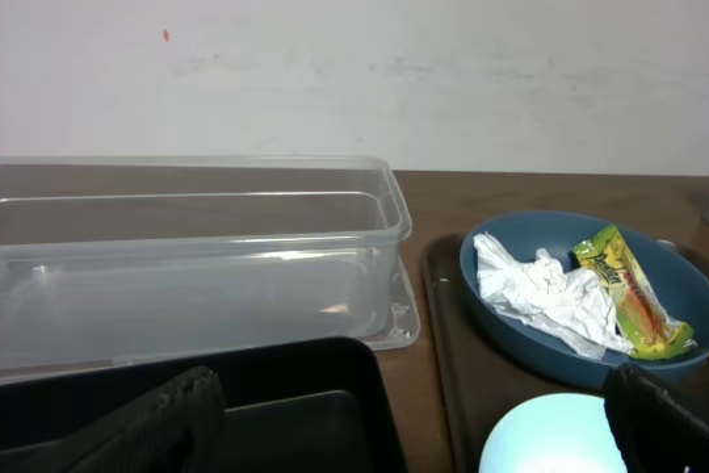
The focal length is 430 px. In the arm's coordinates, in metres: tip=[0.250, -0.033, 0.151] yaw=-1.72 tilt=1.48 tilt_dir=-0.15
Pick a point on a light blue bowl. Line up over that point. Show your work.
Light blue bowl: pixel (553, 435)
Where the gripper would land: below the image
Error right in the image ≈ 0.094 m
Error up in the image ≈ 0.087 m
Image right, in the arm's axes = (cos(yaw), sin(yaw)) = (cos(-1.72), sin(-1.72)) = (-0.149, -0.989)
Image up, in the arm's axes = (-sin(yaw), cos(yaw)) = (0.989, -0.149)
Move = error right × image right + error up × image up = 0.094 × (-0.149, -0.989) + 0.087 × (0.989, -0.149) = (0.072, -0.106) m
Target = tip + move = (0.250, -0.033) + (0.072, -0.106) = (0.322, -0.139) m
Length of the move = √(0.072² + (-0.106)²) = 0.128 m
Lined up already (within 0.02 m)? 0.128 ≥ 0.02, so no
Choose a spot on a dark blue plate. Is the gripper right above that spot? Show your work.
Dark blue plate: pixel (527, 230)
Where the gripper would land: below the image
Error right in the image ≈ 0.122 m
Error up in the image ≈ 0.297 m
Image right, in the arm's axes = (cos(yaw), sin(yaw)) = (cos(-1.72), sin(-1.72)) = (-0.149, -0.989)
Image up, in the arm's axes = (-sin(yaw), cos(yaw)) = (0.989, -0.149)
Move = error right × image right + error up × image up = 0.122 × (-0.149, -0.989) + 0.297 × (0.989, -0.149) = (0.276, -0.165) m
Target = tip + move = (0.250, -0.033) + (0.276, -0.165) = (0.526, -0.198) m
Length of the move = √(0.276² + (-0.165)²) = 0.322 m
Lined up (within 0.02 m)? 0.322 ≥ 0.02, so no
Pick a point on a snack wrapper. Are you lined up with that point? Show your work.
Snack wrapper: pixel (658, 334)
Where the gripper would land: below the image
Error right in the image ≈ 0.201 m
Error up in the image ≈ 0.177 m
Image right, in the arm's axes = (cos(yaw), sin(yaw)) = (cos(-1.72), sin(-1.72)) = (-0.149, -0.989)
Image up, in the arm's axes = (-sin(yaw), cos(yaw)) = (0.989, -0.149)
Move = error right × image right + error up × image up = 0.201 × (-0.149, -0.989) + 0.177 × (0.989, -0.149) = (0.145, -0.225) m
Target = tip + move = (0.250, -0.033) + (0.145, -0.225) = (0.395, -0.258) m
Length of the move = √(0.145² + (-0.225)²) = 0.268 m
Lined up (within 0.02 m)? 0.268 ≥ 0.02, so no
